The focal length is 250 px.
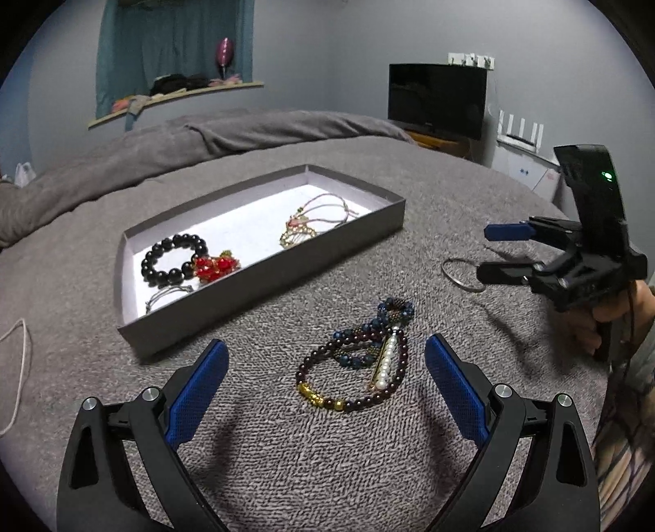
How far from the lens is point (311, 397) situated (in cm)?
12.5

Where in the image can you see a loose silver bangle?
[461,273]

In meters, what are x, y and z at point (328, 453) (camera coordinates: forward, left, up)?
(0.100, 0.000, -0.089)

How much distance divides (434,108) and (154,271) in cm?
160.7

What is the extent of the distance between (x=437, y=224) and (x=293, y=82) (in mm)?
2452

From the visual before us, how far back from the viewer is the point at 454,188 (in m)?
0.39

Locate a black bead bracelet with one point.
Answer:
[174, 259]

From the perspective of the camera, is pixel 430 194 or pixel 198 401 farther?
pixel 430 194

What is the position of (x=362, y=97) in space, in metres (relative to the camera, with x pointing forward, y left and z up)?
(1.851, -0.306, 1.543)

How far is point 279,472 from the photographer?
9.1 cm

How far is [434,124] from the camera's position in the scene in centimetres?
125.1

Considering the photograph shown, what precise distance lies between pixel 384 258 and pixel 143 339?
211 millimetres

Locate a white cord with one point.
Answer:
(23, 368)

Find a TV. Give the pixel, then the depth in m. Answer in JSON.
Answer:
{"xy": [437, 100], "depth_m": 1.150}

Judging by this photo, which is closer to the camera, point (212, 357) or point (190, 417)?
point (190, 417)

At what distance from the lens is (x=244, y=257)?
9.44 inches

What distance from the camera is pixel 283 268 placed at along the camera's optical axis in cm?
19.0

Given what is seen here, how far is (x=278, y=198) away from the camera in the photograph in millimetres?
348

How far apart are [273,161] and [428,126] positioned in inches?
49.20

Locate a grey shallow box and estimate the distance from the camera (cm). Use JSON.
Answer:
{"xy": [262, 278], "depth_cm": 18.1}

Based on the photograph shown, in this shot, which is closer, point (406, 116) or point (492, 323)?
point (492, 323)

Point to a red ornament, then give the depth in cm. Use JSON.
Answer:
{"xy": [216, 267], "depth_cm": 20.7}

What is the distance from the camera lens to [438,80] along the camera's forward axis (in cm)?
106.7
